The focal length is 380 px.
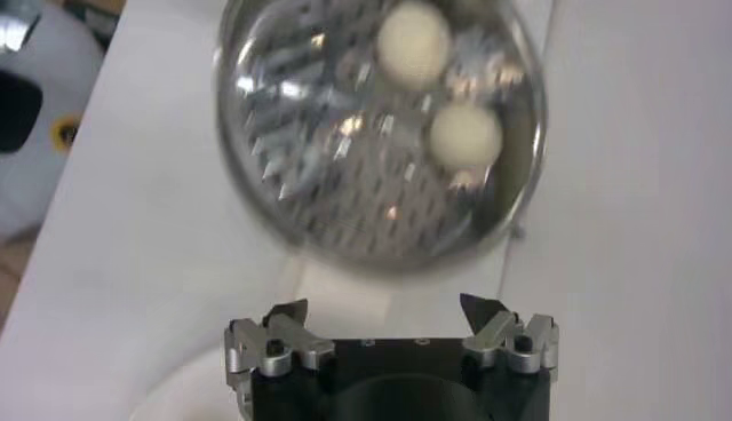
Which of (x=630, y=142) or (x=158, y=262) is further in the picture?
(x=630, y=142)

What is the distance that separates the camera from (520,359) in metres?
0.147

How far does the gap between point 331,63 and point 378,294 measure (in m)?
0.222

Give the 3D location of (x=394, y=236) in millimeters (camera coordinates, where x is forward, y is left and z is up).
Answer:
(373, -25, -18)

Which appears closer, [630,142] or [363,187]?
[363,187]

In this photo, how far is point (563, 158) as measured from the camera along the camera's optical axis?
63.0 centimetres

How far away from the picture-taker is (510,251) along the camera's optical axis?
0.588 m

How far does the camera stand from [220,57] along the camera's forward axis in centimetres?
26.1

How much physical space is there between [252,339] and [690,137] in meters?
0.928

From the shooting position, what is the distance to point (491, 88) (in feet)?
1.275

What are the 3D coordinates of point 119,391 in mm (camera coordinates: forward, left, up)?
(409, 273, -191)

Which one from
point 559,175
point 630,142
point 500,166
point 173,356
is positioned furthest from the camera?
point 630,142

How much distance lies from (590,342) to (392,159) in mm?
509

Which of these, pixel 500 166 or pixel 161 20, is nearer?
pixel 500 166

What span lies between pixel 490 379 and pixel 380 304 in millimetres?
171

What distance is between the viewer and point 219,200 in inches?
17.91

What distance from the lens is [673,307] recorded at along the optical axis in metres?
0.697

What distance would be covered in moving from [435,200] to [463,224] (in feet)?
0.125

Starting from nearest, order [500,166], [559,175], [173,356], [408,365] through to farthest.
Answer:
[408,365] → [500,166] → [173,356] → [559,175]

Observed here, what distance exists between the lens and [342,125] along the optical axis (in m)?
0.363

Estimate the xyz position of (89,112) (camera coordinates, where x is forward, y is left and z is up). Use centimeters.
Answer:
(41.8, 31.3, 11.7)

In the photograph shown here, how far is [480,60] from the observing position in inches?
15.24

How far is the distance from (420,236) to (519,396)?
9.90 inches
